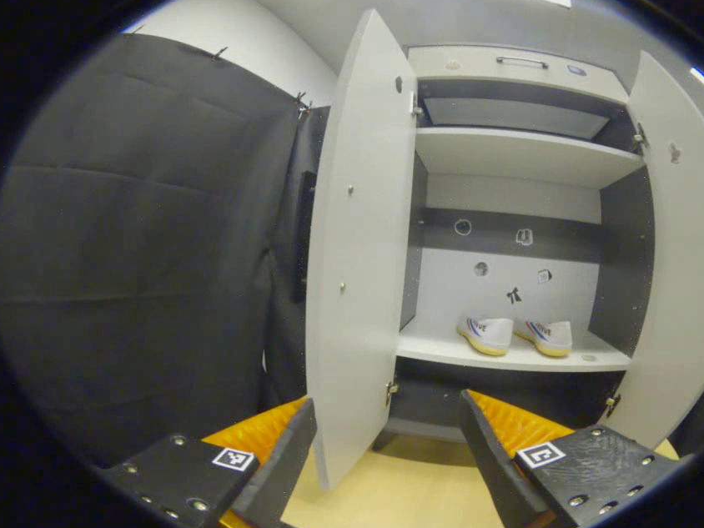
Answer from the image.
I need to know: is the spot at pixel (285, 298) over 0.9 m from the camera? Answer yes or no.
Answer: yes
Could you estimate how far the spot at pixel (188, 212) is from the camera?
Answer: 0.789 m
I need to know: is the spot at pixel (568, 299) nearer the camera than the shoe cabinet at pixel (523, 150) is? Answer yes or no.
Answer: no
